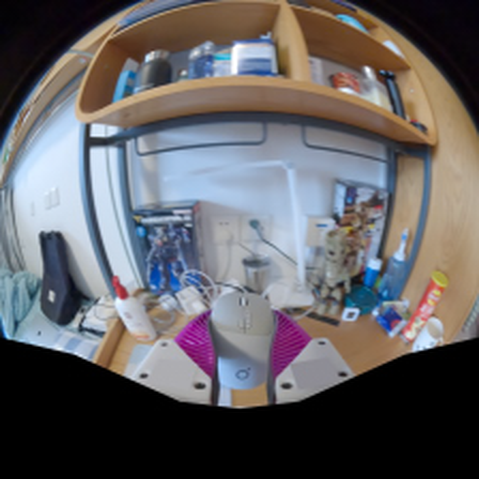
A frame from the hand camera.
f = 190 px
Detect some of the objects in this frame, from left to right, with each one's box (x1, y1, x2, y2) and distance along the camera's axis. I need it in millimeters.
1. white bottle with red pump: [113, 276, 156, 342]; 362 mm
2. model kit box: [133, 201, 203, 295]; 495 mm
3. blue robot figure: [145, 222, 190, 295]; 525 mm
4. white desk lamp: [163, 160, 314, 308]; 556 mm
5. beige robot figure: [316, 229, 351, 314]; 467 mm
6. model kit box: [334, 180, 389, 276]; 470 mm
7. clear blue bottle: [378, 229, 408, 302]; 456 mm

